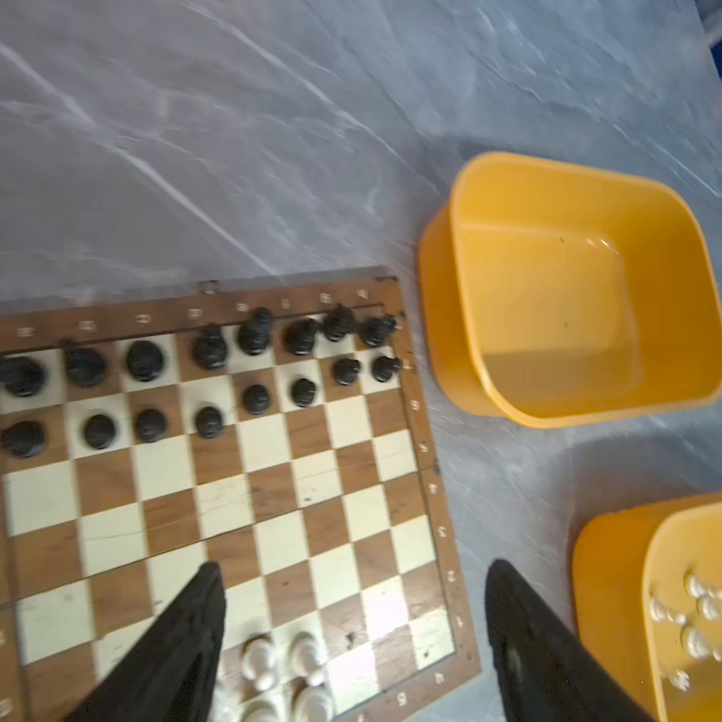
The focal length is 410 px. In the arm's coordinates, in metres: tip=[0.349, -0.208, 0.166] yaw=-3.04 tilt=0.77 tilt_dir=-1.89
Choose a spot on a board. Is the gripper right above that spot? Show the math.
Board: at (305, 500)
Going straight down, the gripper lands at: (260, 512)
Gap right in the picture ≈ 0.025 m
Gap up in the picture ≈ 0.005 m
Picture right, in the arm's axes = (cos(yaw), sin(yaw)) = (cos(-3.04), sin(-3.04)) = (-0.995, -0.101)
Picture up, in the arm's axes = (-sin(yaw), cos(yaw)) = (0.101, -0.995)
Move = gap right · picture right + gap up · picture up = 0.025 · (-0.995, -0.101) + 0.005 · (0.101, -0.995) = (-0.024, -0.008) m
New position = tip + move = (0.349, -0.208) + (-0.024, -0.008) = (0.325, -0.216) m
Length of the move = √((-0.024)² + (-0.008)²) = 0.025 m
Lined up (within 0.02 m)? 0.025 ≥ 0.02, so no
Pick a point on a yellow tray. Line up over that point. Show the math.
Yellow tray: at (570, 287)
Going straight down, the gripper lands at: (260, 512)
Gap right in the picture ≈ 0.258 m
Gap up in the picture ≈ 0.158 m
Picture right, in the arm's axes = (cos(yaw), sin(yaw)) = (cos(-3.04), sin(-3.04)) = (-0.995, -0.101)
Picture up, in the arm's axes = (-sin(yaw), cos(yaw)) = (0.101, -0.995)
Move = gap right · picture right + gap up · picture up = 0.258 · (-0.995, -0.101) + 0.158 · (0.101, -0.995) = (-0.241, -0.183) m
New position = tip + move = (0.349, -0.208) + (-0.241, -0.183) = (0.108, -0.391) m
Length of the move = √((-0.241)² + (-0.183)²) = 0.303 m
Lined up before the move (within 0.02 m)? 0.303 ≥ 0.02, so no
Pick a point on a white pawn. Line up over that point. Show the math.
White pawn: at (257, 663)
Going straight down, the gripper lands at: (260, 512)
Gap right in the picture ≈ 0.000 m
Gap up in the picture ≈ -0.065 m
Picture right, in the arm's axes = (cos(yaw), sin(yaw)) = (cos(-3.04), sin(-3.04)) = (-0.995, -0.101)
Picture up, in the arm's axes = (-sin(yaw), cos(yaw)) = (0.101, -0.995)
Move = gap right · picture right + gap up · picture up = 0.000 · (-0.995, -0.101) + (-0.065) · (0.101, -0.995) = (-0.007, 0.065) m
New position = tip + move = (0.349, -0.208) + (-0.007, 0.065) = (0.342, -0.143) m
Length of the move = √((-0.007)² + 0.065²) = 0.065 m
Lined up before the move (within 0.02 m)? 0.065 ≥ 0.02, so no
